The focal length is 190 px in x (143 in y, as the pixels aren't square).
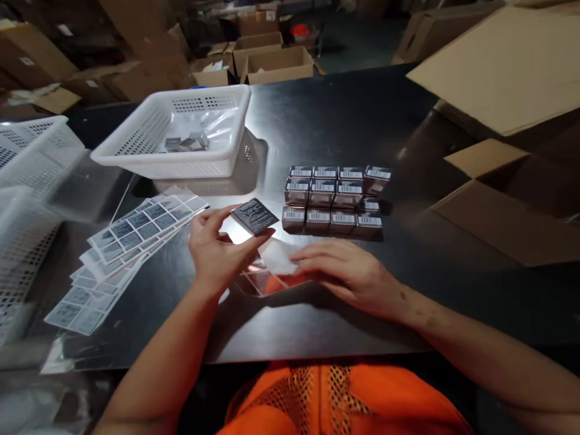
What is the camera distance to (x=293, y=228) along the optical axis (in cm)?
37.0

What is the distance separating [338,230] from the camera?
36.1cm

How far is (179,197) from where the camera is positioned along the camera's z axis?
1.431 feet

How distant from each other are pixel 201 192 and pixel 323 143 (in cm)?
51.5

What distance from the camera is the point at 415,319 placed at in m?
0.204

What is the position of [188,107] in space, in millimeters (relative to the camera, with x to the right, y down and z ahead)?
(-326, -471, 569)

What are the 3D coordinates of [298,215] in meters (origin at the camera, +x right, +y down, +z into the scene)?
(0.015, -0.006, 0.346)

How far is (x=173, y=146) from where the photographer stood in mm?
491

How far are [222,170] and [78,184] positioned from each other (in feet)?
2.137

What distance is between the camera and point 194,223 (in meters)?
0.240

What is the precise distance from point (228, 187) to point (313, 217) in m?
0.249

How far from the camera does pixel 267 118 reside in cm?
72.9

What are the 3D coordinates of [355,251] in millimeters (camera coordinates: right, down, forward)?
(69, 48, 214)

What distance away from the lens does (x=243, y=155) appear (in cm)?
52.4

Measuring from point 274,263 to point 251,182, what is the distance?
1.024 feet

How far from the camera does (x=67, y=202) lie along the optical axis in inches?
21.16
